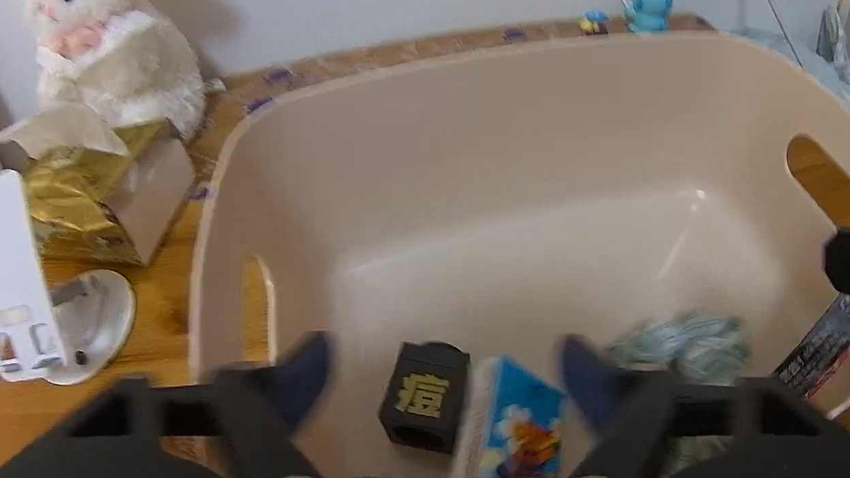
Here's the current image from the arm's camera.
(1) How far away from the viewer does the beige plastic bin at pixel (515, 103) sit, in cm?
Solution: 25.8 centimetres
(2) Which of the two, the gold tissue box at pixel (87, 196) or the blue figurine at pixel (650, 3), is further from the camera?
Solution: the blue figurine
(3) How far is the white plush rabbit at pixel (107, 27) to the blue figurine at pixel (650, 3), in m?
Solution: 0.520 metres
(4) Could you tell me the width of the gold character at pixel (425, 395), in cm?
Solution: 1.9 centimetres
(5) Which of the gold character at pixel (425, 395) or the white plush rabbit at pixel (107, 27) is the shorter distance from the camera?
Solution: the gold character
